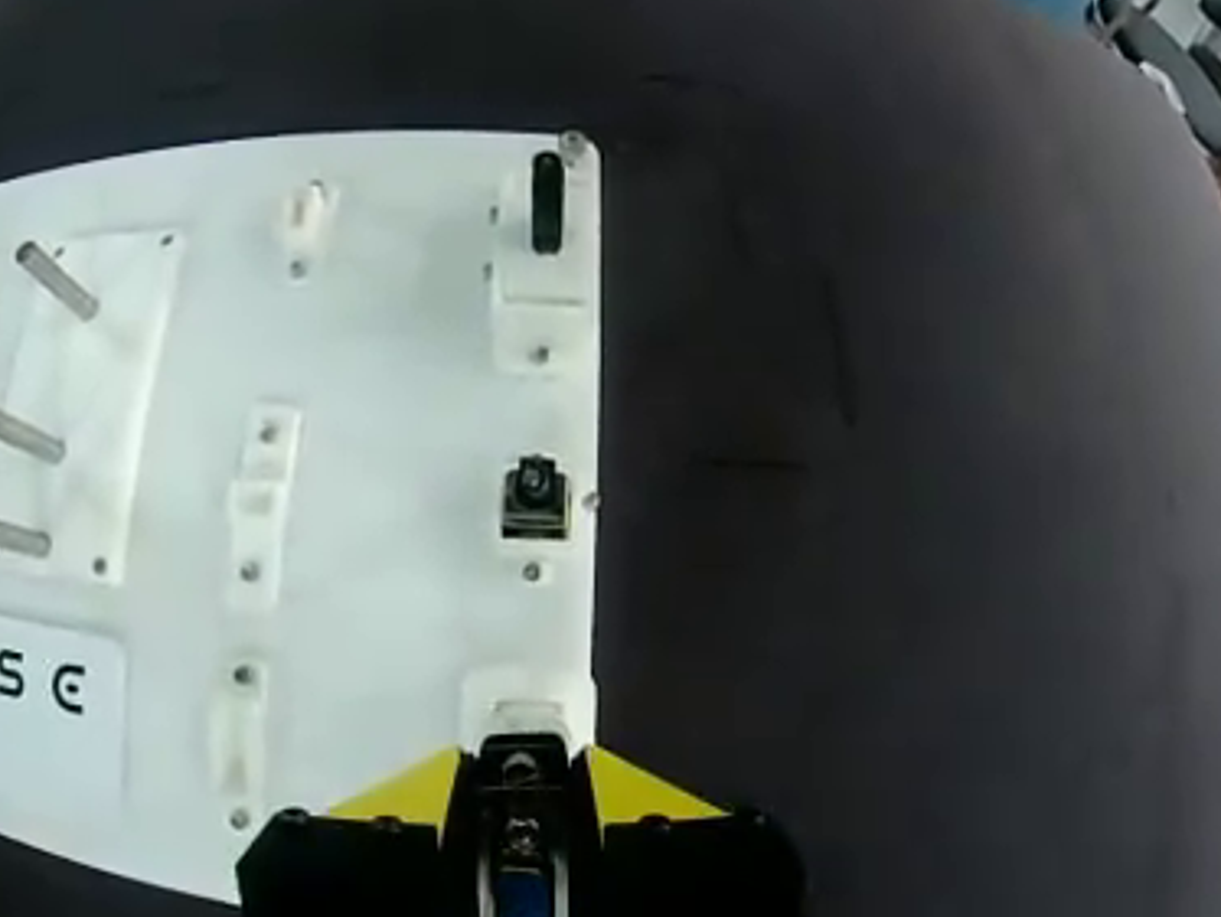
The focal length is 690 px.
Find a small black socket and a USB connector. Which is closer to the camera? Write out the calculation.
Small black socket: pixel (533, 497), depth ~ 16.8 cm
USB connector: pixel (520, 895), depth ~ 9.8 cm
Compare the depths: 9.8 < 16.8
Closer to the camera: USB connector
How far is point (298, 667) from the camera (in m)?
0.18
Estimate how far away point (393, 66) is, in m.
0.23
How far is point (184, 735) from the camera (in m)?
0.17
